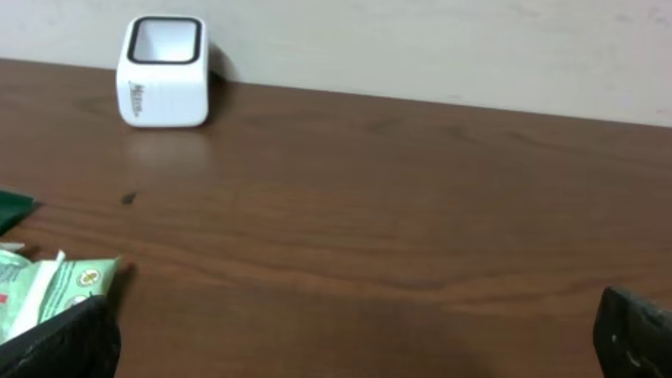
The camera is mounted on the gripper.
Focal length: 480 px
What's the distance from the claw tips to the green packet at <25, 289>, in cm? Just the number.
Answer:
25.6
